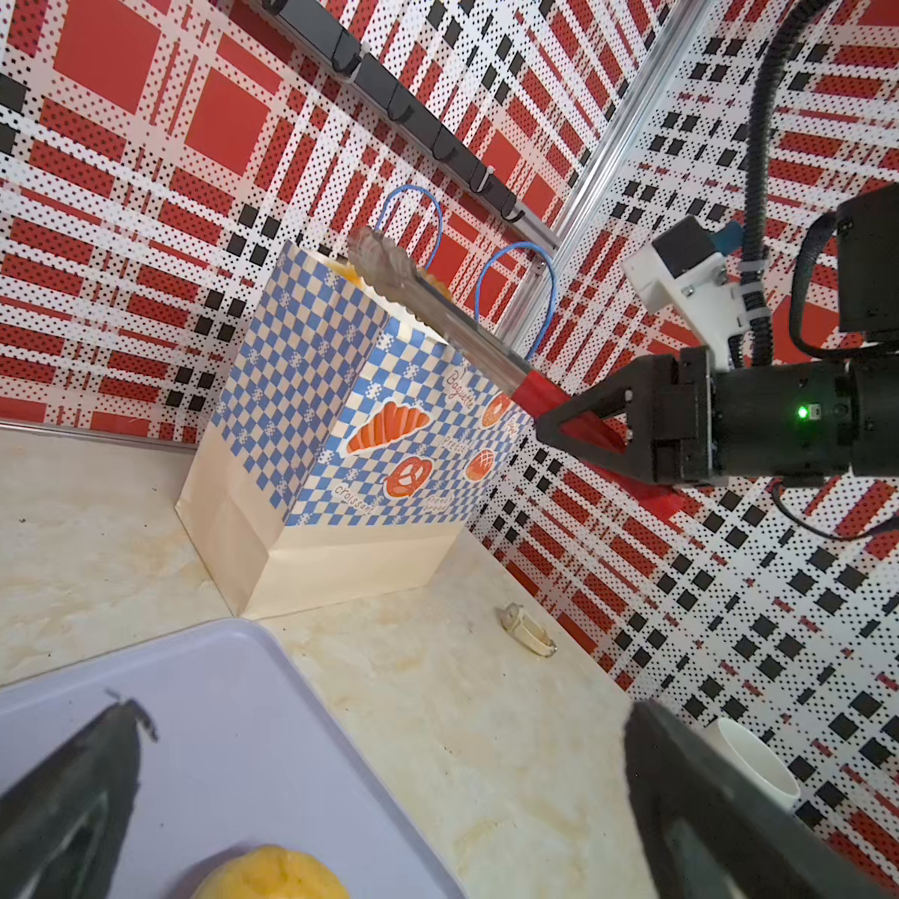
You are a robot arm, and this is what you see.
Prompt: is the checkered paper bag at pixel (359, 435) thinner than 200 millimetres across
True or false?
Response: False.

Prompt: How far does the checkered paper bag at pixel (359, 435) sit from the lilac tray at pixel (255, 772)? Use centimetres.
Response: It's about 22.6 centimetres.

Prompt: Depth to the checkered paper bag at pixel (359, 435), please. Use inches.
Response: 15.5 inches or so.

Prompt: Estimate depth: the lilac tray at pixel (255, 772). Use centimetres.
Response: Estimated at 33.0 centimetres.

